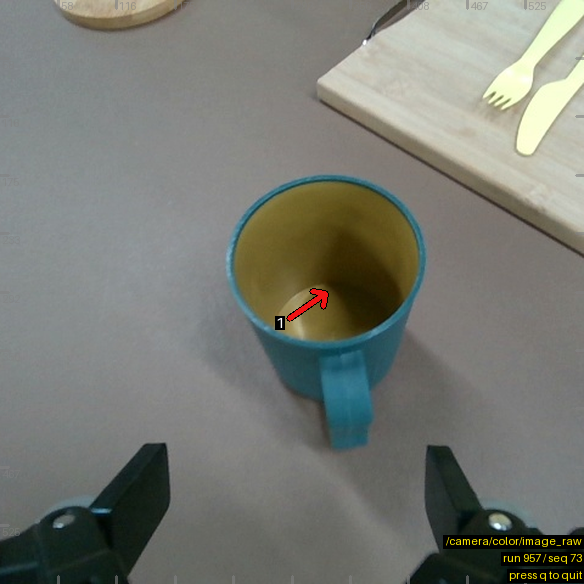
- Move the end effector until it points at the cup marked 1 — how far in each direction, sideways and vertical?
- 0.4 inches to the right, 2.1 inches up.
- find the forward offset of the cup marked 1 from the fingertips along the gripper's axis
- ~5.2 inches.
